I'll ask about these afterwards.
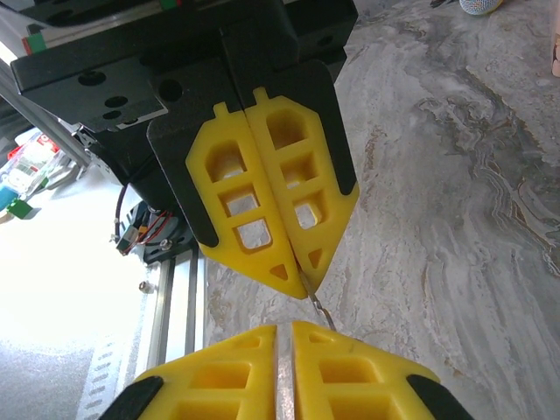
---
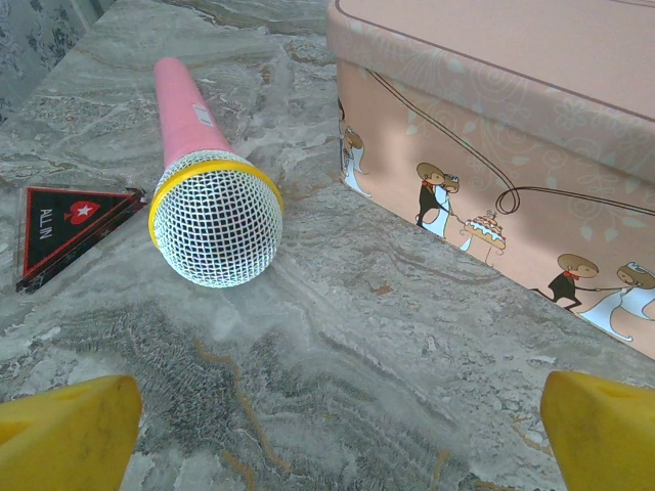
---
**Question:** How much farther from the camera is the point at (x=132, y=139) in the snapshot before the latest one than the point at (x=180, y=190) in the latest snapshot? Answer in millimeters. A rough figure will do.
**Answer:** 212 millimetres

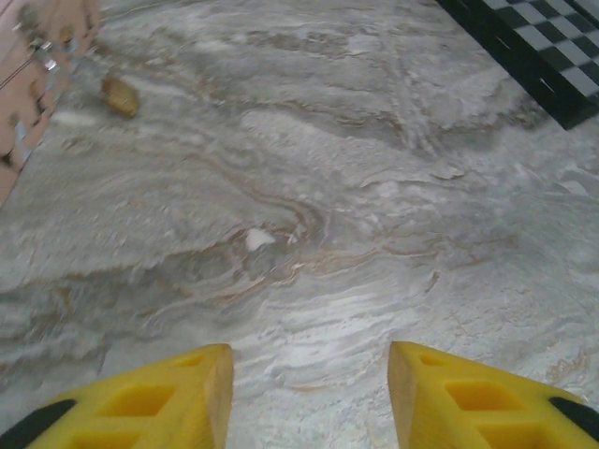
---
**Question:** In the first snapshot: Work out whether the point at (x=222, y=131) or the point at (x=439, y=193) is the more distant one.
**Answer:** The point at (x=439, y=193)

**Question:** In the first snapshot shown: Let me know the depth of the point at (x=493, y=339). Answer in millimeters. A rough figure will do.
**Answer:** 196 millimetres

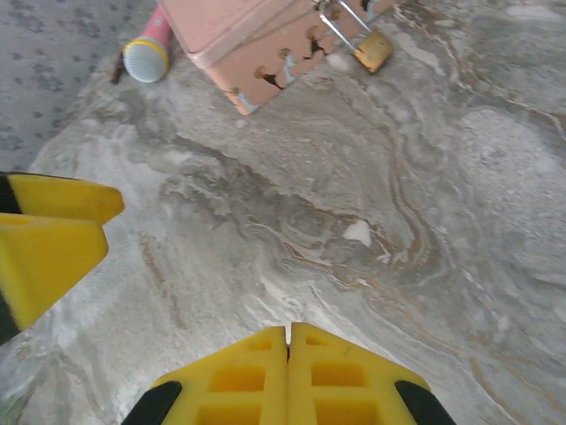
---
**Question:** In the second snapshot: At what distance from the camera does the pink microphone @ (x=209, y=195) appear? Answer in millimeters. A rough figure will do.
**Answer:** 144 millimetres

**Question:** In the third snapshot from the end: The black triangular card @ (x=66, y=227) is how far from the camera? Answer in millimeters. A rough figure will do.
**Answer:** 190 millimetres

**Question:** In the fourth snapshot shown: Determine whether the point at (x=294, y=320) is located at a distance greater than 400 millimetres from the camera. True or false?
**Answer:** False

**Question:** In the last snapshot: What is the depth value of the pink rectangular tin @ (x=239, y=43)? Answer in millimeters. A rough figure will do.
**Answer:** 293 millimetres

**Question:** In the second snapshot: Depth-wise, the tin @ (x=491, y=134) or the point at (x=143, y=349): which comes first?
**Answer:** The tin @ (x=491, y=134)

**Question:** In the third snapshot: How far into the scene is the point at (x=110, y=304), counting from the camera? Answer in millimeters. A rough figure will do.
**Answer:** 238 millimetres

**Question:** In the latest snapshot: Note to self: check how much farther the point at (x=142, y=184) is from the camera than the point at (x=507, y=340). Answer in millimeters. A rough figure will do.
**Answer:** 194 millimetres

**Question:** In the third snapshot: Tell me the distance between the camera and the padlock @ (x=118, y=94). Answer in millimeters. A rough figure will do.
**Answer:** 291 millimetres

